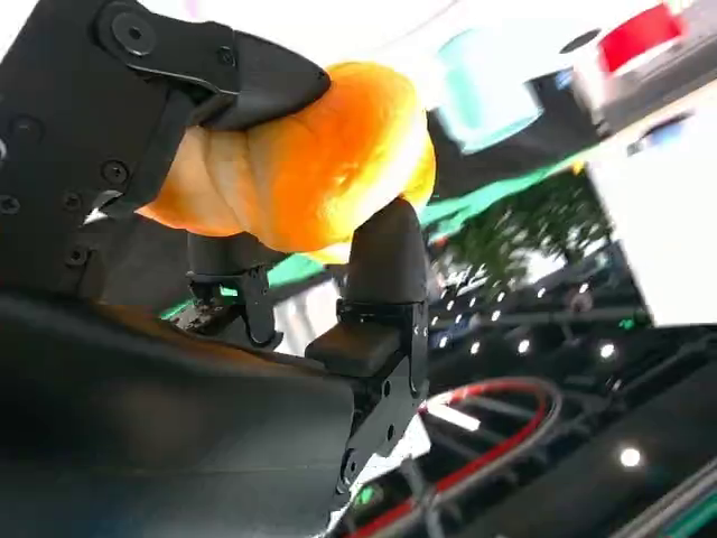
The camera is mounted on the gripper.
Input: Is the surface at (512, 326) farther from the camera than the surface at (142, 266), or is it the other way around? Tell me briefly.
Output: It would be the surface at (512, 326).
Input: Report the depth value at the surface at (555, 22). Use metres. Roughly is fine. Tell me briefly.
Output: 0.5 meters from the camera.
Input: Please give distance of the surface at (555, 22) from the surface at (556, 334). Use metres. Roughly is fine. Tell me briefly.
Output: Looks like 5.0 meters.
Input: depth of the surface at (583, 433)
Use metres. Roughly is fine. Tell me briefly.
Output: It's 4.1 meters away.
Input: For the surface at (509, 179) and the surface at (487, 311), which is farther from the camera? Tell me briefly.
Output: The surface at (487, 311) is farther.
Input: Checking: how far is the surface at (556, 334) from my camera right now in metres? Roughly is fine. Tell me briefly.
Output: It's 4.9 meters away.
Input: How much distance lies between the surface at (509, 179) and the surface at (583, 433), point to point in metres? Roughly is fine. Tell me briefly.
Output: About 4.1 meters, straight-line.
